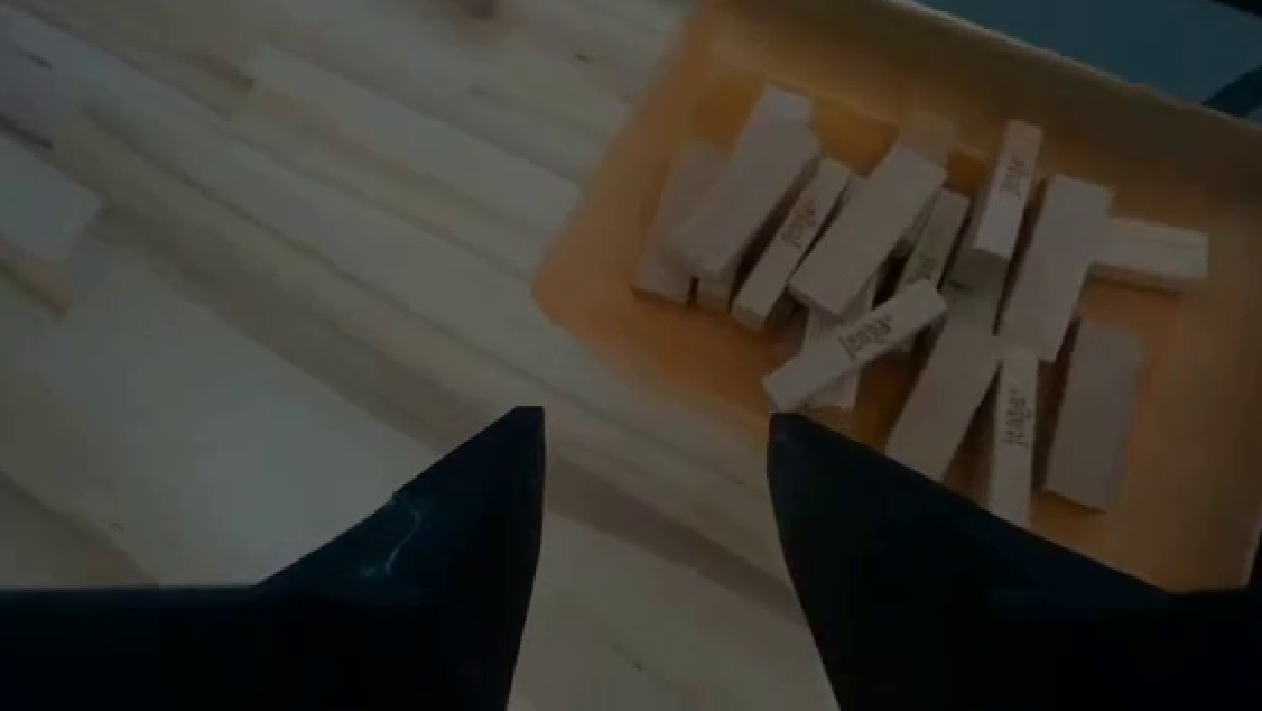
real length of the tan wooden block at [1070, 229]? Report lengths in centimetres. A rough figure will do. 7
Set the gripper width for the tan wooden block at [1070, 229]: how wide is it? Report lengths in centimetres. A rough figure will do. 3
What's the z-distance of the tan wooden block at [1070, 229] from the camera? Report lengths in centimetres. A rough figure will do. 30
